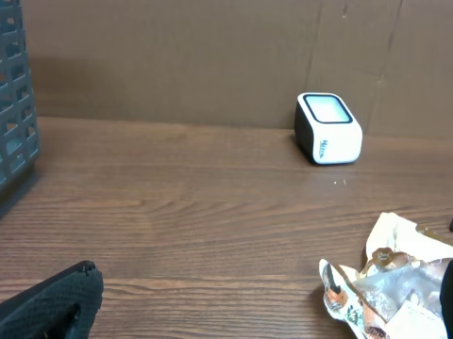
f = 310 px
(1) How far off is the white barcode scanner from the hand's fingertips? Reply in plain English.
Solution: About 415 millimetres from the white barcode scanner.
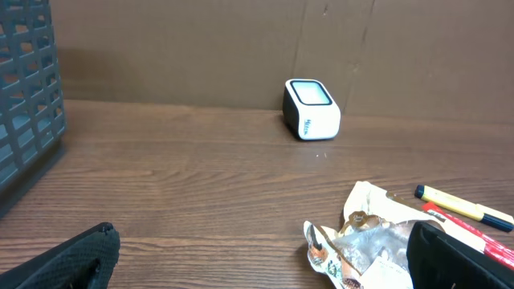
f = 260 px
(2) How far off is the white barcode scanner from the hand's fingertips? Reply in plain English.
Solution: About 415 millimetres from the white barcode scanner.
